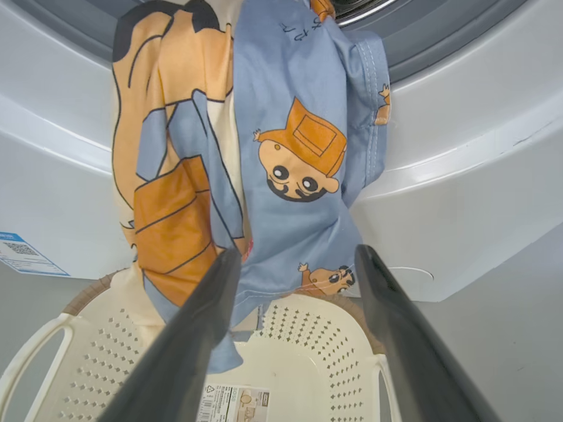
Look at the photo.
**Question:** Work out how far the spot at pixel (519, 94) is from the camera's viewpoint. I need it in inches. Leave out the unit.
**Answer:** 6.6

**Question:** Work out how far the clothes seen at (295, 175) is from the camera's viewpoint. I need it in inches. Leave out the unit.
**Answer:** 6.3

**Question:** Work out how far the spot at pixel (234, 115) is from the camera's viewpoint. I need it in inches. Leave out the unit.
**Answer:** 6.3

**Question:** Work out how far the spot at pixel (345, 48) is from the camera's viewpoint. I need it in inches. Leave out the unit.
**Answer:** 6.0

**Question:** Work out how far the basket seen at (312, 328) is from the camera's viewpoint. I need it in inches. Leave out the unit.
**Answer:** 13.7

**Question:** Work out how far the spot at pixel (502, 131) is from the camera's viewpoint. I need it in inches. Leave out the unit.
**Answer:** 7.1

